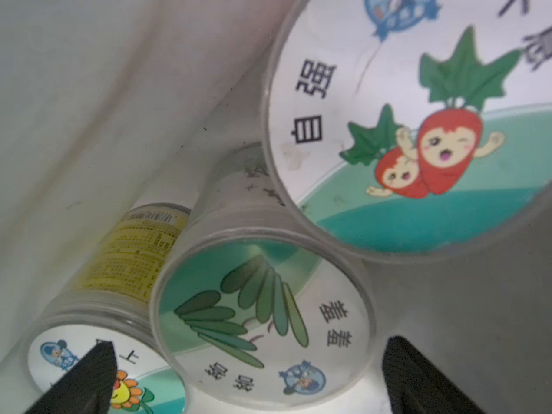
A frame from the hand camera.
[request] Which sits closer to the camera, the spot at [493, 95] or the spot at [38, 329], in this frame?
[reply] The spot at [493, 95] is closer.
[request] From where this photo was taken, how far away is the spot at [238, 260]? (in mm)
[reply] It's roughly 96 mm from the lens.
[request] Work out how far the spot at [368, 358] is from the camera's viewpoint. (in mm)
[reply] That's 112 mm.
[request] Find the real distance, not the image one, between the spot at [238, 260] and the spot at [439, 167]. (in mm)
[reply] I get 61 mm.
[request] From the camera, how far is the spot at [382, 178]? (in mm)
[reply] The spot at [382, 178] sits about 80 mm away.
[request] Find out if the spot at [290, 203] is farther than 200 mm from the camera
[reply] no
